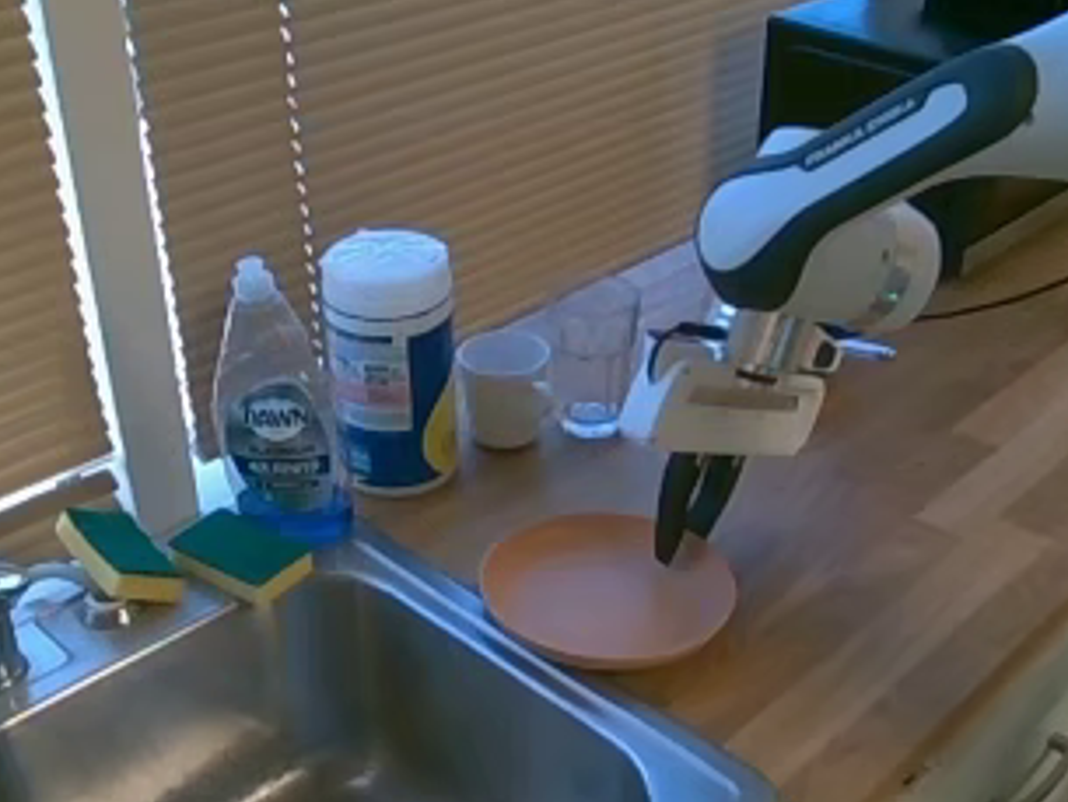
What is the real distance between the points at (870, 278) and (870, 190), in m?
0.10
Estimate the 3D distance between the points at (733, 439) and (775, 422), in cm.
4.9
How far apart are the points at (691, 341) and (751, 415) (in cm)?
9.4
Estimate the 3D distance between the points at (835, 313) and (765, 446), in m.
0.19
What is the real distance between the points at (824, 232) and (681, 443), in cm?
22.6
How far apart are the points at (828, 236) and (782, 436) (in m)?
0.28
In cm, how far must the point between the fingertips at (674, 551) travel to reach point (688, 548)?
1.3
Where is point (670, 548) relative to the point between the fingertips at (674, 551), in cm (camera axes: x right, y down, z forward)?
-0.5, -0.5, -2.2
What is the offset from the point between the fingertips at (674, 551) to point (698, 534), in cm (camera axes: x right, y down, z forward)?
1.9, -1.4, -0.2
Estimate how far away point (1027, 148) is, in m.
0.80
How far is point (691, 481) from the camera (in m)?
1.08
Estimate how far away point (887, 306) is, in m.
0.96
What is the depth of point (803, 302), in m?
0.93
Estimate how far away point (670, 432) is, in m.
1.03
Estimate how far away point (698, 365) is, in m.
1.03
